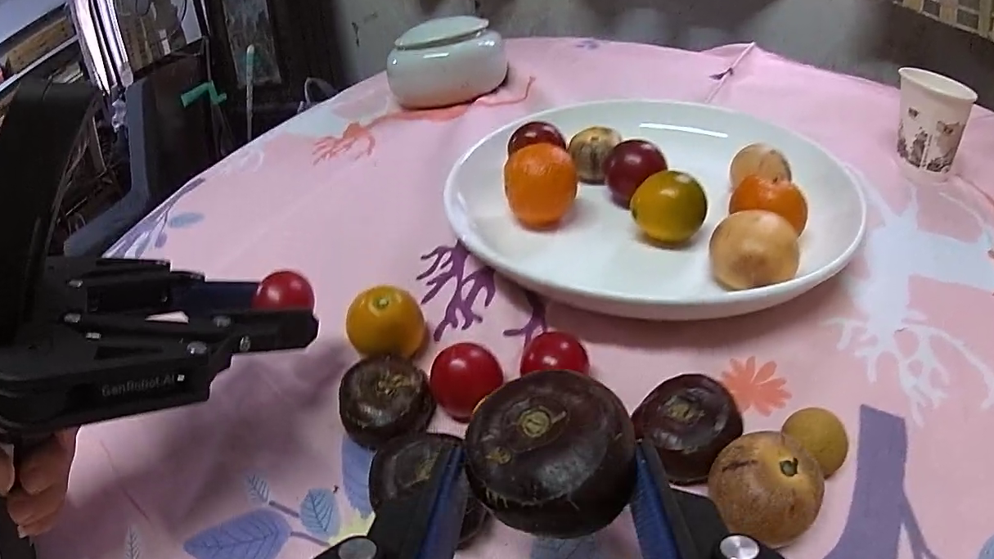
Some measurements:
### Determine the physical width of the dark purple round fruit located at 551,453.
roughly 3.9 cm

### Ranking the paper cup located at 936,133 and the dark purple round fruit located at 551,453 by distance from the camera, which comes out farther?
I think the paper cup.

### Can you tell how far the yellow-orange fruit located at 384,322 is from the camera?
Looks like 21.2 cm.

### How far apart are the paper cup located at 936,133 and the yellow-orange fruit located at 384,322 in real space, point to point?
~40.9 cm

